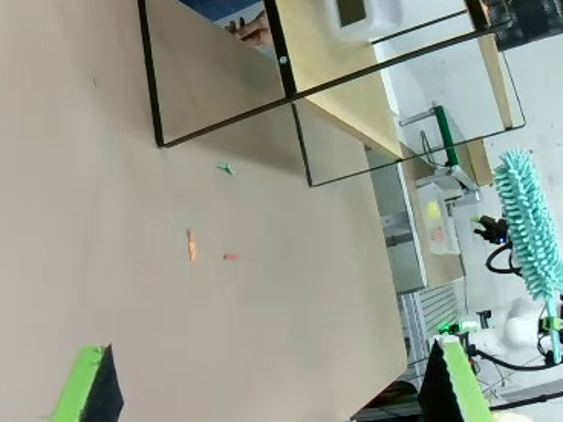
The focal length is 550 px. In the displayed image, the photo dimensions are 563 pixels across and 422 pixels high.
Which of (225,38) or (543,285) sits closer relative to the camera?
(225,38)

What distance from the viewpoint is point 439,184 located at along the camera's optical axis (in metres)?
2.581

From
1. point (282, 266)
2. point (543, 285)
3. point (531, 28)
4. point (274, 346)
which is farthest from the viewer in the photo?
point (543, 285)

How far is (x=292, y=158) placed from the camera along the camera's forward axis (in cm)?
87.4

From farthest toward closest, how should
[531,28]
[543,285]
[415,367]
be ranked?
[415,367]
[543,285]
[531,28]

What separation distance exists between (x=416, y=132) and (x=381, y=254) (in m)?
1.390

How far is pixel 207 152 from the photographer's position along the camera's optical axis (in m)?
0.639

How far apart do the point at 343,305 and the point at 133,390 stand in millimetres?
528

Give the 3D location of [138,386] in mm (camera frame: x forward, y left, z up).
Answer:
(446, 120, -150)

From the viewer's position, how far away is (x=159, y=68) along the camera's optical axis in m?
0.589

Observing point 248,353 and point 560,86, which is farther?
point 560,86

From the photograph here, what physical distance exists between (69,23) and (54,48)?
0.040m

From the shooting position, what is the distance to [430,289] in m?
2.307

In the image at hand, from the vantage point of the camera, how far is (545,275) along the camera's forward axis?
900 millimetres

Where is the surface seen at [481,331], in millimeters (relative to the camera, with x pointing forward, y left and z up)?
(2116, -812, -485)

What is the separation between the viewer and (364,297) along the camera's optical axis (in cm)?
102.9

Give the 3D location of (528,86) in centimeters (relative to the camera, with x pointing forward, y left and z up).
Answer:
(347.0, -169.7, 83.4)

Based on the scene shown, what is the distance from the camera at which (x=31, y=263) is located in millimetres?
376

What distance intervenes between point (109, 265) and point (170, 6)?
351 millimetres

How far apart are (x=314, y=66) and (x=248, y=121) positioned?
237 millimetres

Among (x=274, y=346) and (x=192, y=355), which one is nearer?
(x=192, y=355)

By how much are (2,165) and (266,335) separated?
39.5 centimetres

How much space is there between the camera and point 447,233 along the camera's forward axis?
2.578 metres
